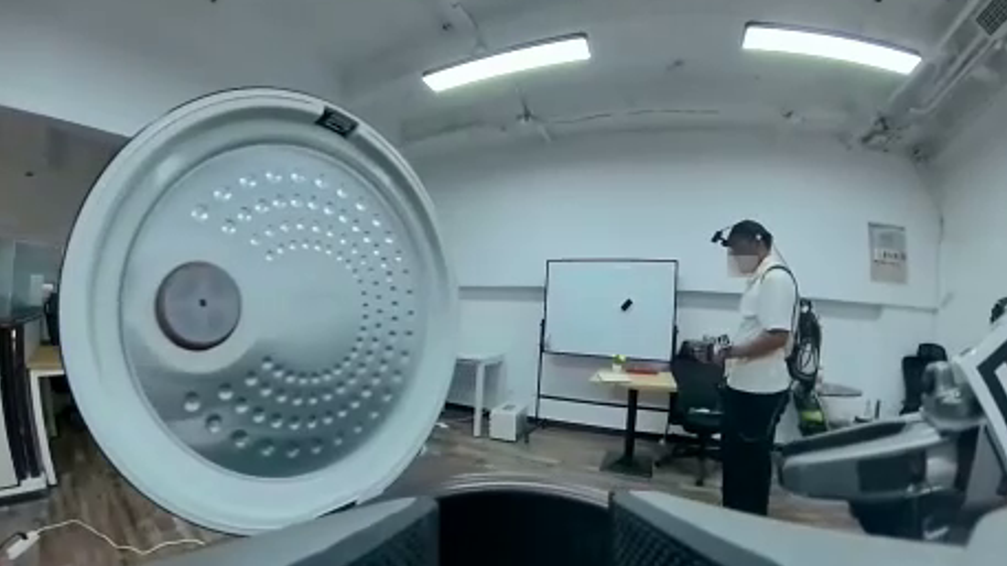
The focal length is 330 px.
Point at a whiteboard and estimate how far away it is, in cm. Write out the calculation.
Location: (587, 294)
Opposite edges: (545, 310), (675, 310)
Apparent size = 675 - 545 = 130 px
True size ≈ 116.4 cm
Depth = focal length · true size / apparent size = 330 · 116.4 / 130 = 295.5 cm
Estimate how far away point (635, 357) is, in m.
2.835
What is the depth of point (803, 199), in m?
2.397
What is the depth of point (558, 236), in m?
3.171
